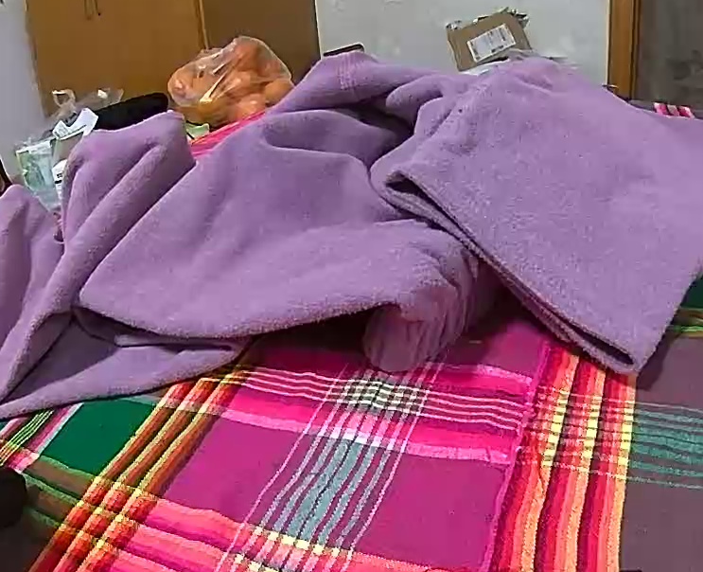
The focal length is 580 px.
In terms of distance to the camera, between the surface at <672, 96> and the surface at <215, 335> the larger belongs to the surface at <672, 96>.
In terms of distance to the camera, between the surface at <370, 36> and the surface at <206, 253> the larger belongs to the surface at <370, 36>.
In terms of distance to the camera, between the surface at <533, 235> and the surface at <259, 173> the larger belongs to the surface at <259, 173>.
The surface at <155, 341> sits 23 centimeters from the camera.
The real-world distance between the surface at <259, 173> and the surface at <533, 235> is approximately 13 centimeters.
